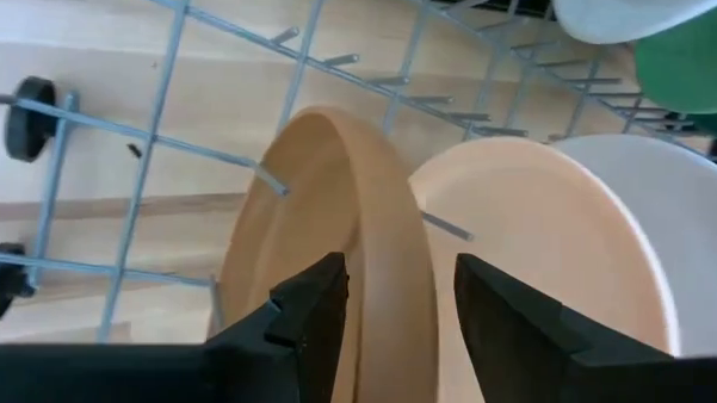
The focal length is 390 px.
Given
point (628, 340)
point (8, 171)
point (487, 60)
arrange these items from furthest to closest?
point (487, 60)
point (8, 171)
point (628, 340)

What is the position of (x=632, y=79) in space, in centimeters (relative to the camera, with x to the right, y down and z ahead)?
(26.2, -11.7, 36.9)

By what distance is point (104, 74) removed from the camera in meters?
0.217

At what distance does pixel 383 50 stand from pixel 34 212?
0.798 ft

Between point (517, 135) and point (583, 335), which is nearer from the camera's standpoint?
point (583, 335)

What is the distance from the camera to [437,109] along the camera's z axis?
0.990 feet

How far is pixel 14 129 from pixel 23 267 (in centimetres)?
8.5

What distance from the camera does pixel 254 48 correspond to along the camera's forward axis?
0.243 metres

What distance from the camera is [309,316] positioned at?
6.7 cm

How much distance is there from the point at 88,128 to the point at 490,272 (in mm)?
237

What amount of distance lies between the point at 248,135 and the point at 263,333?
213 millimetres

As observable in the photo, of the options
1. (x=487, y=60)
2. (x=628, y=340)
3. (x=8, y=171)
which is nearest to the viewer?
(x=628, y=340)

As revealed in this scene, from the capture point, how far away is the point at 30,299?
0.234 meters

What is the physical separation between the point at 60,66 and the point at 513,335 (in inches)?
10.10

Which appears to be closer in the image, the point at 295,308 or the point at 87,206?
the point at 295,308

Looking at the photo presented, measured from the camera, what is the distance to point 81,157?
22.3 cm

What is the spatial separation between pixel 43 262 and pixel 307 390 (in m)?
0.244

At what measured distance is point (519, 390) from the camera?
6.8cm

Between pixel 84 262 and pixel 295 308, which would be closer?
pixel 295 308

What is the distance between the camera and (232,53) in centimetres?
23.9

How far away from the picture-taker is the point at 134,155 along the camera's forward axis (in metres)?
0.234

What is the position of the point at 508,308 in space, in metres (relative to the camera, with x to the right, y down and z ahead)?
(0.028, 0.020, 0.072)

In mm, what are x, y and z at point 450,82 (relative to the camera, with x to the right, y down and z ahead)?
(71, -92, 299)
